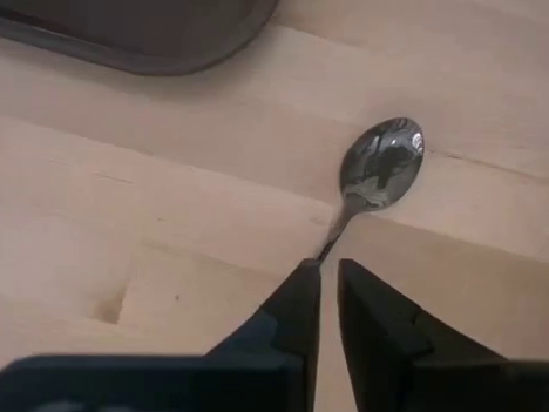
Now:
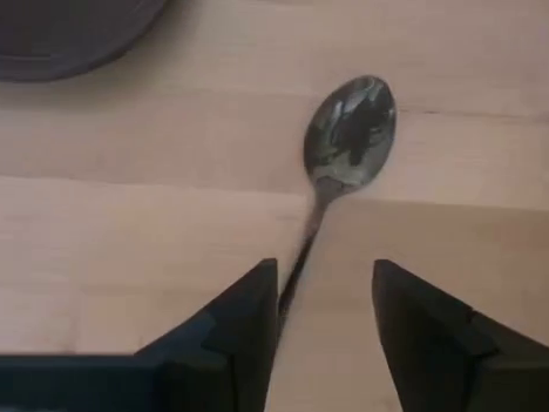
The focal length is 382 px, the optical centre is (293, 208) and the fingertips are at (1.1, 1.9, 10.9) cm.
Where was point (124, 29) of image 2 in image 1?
[223, 46]
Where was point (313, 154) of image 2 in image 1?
[347, 173]
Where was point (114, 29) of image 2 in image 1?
[215, 45]
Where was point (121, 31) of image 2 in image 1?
[220, 47]
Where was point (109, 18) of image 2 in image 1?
[212, 34]
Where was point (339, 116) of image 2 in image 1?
[375, 147]
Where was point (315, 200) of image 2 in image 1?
[341, 210]
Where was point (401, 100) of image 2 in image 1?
[430, 142]
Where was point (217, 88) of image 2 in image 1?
[282, 105]
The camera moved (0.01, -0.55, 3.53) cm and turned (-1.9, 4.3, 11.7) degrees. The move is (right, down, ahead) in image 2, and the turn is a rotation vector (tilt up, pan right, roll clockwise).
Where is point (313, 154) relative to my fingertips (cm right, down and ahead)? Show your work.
In image 1: (347, 173)
Lens distortion: small
Corrected for the turn = (347, 173) rotated by (1.9, -4.3, -11.7) degrees = (309, 153)
Parallax in x = 309 − 313 = -4 px, too small to triangulate
Depth by eye ≈ 17.4 cm
Right of the camera = (x − centre x) × depth ÷ focal length = (313 − 293) × 17.4 ÷ 382 = 0.9 cm
Down from the camera = (y − centre y) × depth ÷ focal length = (154 − 208) × 17.4 ÷ 382 = -2.5 cm
Offset = (right, down, depth) − fingertips = (0.9, -2.5, 17.4) − (1.1, 1.9, 10.9) = (-0.2, -4.4, 6.5) cm
Between the fingers? no
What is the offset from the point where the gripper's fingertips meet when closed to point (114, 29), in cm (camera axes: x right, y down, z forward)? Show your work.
In image 1: (215, 45)
Lens distortion: small
Corrected for the turn = (215, 45) rotated by (1.9, -4.3, -11.7) degrees = (149, 49)
Parallax in x = 149 − 114 = 35 px
Pixels from centre = 149 − 293 = -144 px
Depth = (focal length × move right − pixels from centre × move ahead) ÷ parallax = (382 × 0.01 − (-144) × 3.53) ÷ 35 = (3.82 − (-508.32)) ÷ 35 = 512.14 ÷ 35 = 14.6 cm
Right of the camera = (x − centre x) × depth ÷ focal length = (114 − 293) × 14.6 ÷ 382 = -6.8 cm
Down from the camera = (y − centre y) × depth ÷ focal length = (29 − 208) × 14.6 ÷ 382 = -6.8 cm
Offset = (right, down, depth) − fingertips = (-6.8, -6.8, 14.6) − (1.1, 1.9, 10.9) = (-7.9, -8.7, 3.7) cm
Between the fingers? no
